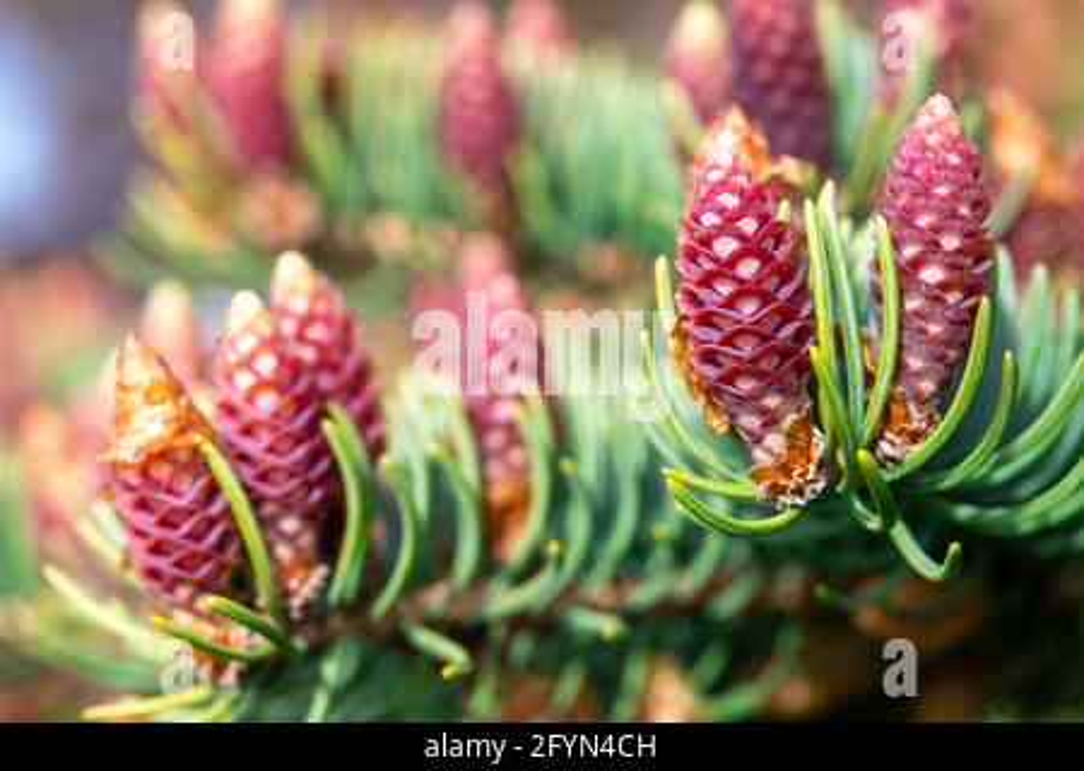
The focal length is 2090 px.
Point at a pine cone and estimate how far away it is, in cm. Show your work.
Position in the image: (933, 266)
Endpoints: (909, 454), (943, 97)
Span in the image = sqrt((943 - 909)^2 + (454 - 97)^2) = 359 px
Actual span ≈ 2.5 cm
Distance from the camera = focal length * actual span / span in the image = 2090 * 2.5 / 359 = 14.6 cm
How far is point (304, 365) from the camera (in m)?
0.161
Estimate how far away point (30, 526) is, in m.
0.211
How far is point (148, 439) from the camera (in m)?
0.153
